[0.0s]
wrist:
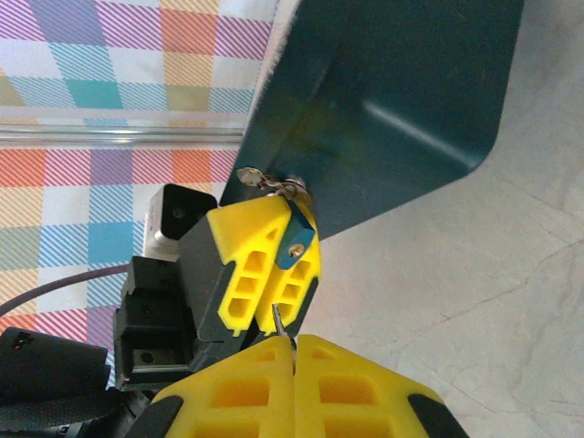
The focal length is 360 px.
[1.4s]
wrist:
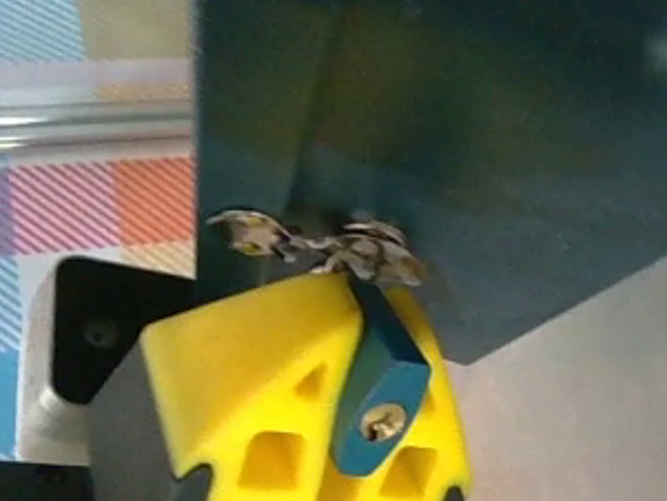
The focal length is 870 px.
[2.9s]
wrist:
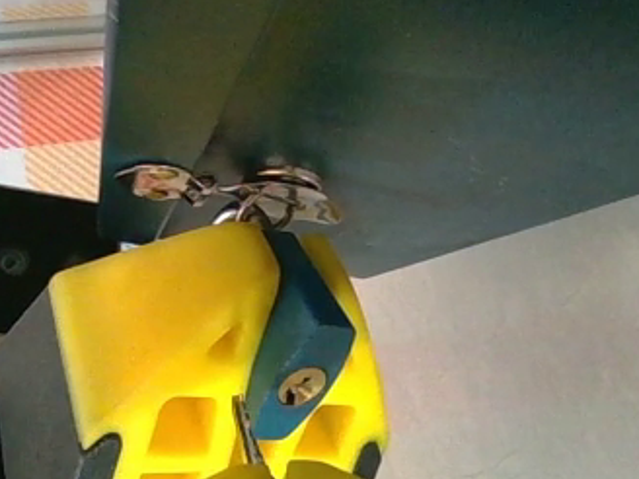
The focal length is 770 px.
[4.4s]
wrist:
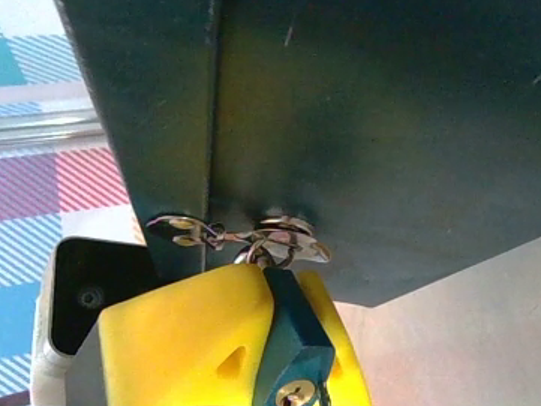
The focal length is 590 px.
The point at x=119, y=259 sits 20.1 cm from the camera.
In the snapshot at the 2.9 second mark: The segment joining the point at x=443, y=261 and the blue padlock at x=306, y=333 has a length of 15.8 cm.
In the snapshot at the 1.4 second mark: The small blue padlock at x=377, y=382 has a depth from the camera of 13.9 cm.
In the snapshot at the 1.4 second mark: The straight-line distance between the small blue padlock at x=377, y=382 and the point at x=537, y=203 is 3.8 cm.
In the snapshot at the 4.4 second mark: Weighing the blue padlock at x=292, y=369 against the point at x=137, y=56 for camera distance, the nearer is the point at x=137, y=56.
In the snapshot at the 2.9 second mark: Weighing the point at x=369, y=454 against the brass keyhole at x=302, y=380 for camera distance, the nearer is the brass keyhole at x=302, y=380.
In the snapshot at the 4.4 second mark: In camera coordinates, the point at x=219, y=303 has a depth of 11.5 cm.
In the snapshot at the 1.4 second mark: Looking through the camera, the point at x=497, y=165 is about 11.9 cm away.
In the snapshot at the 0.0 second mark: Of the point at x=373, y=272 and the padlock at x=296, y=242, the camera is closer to the padlock at x=296, y=242.
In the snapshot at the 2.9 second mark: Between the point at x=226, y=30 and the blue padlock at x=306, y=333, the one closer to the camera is the point at x=226, y=30.
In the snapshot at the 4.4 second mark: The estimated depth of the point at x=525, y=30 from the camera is 5.9 cm.
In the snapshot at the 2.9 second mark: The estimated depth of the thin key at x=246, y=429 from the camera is 12.0 cm.
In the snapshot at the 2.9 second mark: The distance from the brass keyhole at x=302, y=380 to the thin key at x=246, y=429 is 1.2 cm.
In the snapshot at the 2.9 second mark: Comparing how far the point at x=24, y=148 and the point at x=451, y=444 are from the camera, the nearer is the point at x=451, y=444.
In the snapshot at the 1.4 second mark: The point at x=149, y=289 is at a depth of 23.3 cm.
